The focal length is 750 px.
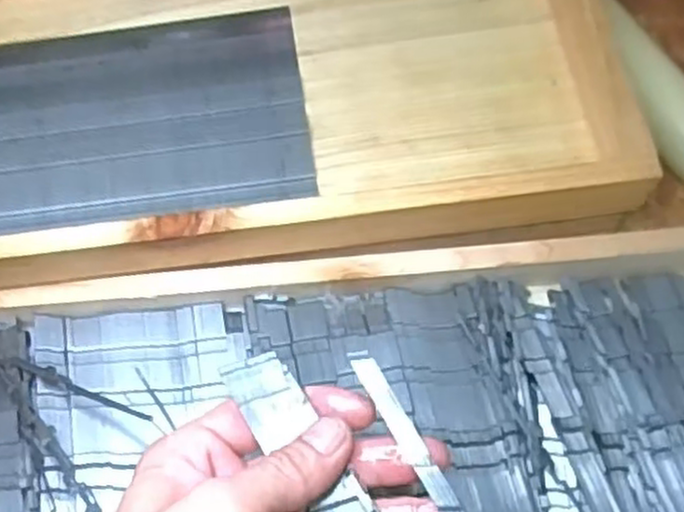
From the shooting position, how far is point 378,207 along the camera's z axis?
1.163ft

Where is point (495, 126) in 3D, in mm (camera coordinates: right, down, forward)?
(76, -63, 404)

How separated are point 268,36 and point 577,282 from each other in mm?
211

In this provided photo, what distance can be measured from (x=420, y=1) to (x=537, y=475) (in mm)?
260

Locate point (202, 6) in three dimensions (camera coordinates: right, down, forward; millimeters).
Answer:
(-82, -141, 447)

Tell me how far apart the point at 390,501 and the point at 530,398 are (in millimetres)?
110

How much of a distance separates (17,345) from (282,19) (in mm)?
231

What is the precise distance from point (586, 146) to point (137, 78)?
23.7 cm

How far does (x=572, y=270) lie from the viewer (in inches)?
15.42

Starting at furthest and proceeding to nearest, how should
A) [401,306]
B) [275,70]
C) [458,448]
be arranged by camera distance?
1. [275,70]
2. [401,306]
3. [458,448]

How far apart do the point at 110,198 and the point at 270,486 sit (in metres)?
0.196

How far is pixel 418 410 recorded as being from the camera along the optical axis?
13.54 inches

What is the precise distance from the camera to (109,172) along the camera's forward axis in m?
0.383

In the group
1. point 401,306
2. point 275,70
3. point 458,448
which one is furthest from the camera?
point 275,70

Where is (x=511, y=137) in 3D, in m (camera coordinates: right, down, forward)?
(0.083, -0.057, 0.402)

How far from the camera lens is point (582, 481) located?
33.5cm

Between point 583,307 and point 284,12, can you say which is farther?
point 284,12

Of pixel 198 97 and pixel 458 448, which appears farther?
pixel 198 97

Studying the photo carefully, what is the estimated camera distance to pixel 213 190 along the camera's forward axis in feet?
1.243

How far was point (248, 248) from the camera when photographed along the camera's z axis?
35.5cm

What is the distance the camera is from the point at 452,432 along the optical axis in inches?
13.36

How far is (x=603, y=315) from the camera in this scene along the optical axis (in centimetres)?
38.3

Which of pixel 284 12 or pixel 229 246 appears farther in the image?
pixel 284 12
